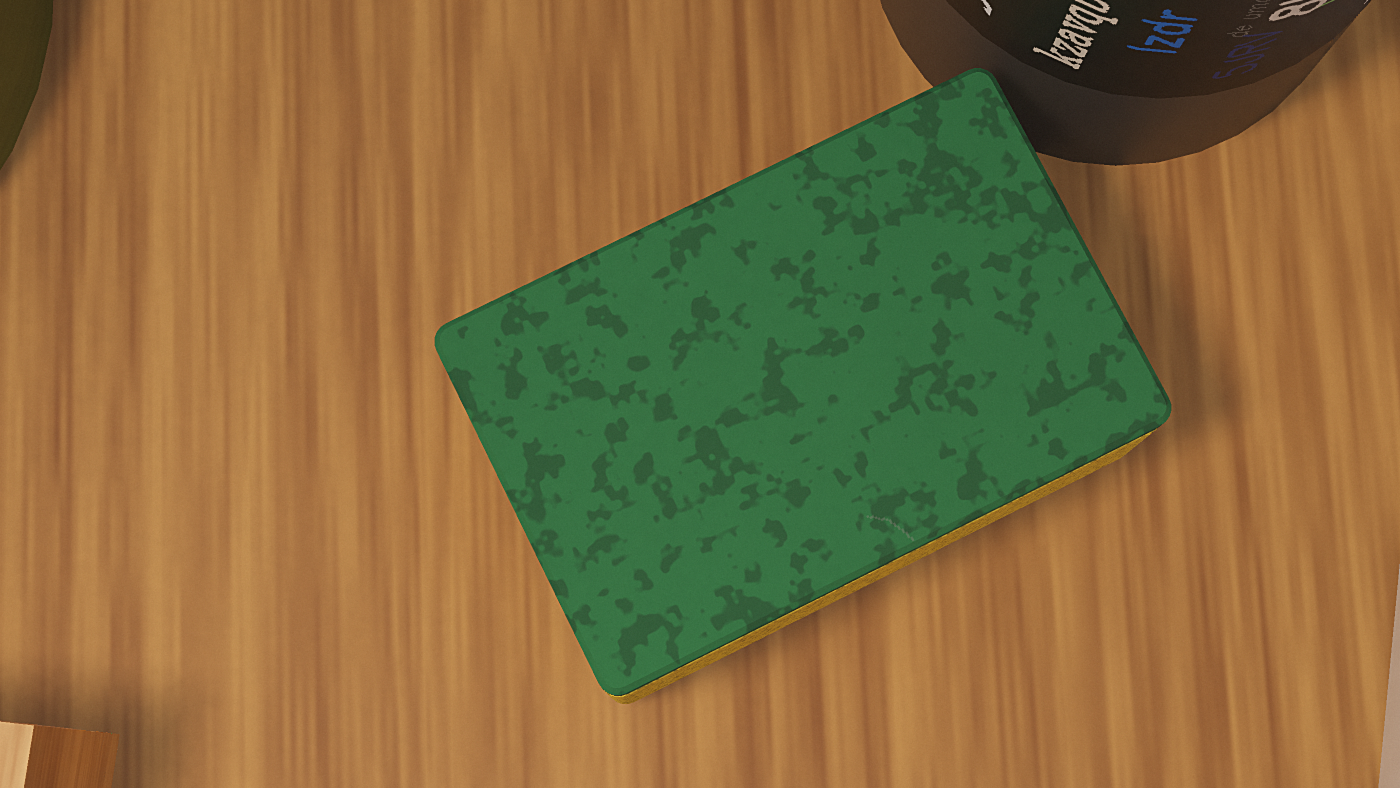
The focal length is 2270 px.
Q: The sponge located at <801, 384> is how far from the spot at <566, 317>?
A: 1.5 in
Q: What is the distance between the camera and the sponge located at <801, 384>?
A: 14.1 in
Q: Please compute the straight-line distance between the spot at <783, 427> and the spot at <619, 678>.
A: 1.8 in
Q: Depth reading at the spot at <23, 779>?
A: 13.3 in
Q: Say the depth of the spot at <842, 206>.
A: 14.3 in
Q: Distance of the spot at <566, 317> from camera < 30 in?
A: yes
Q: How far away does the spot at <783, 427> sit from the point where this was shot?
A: 14.0 in
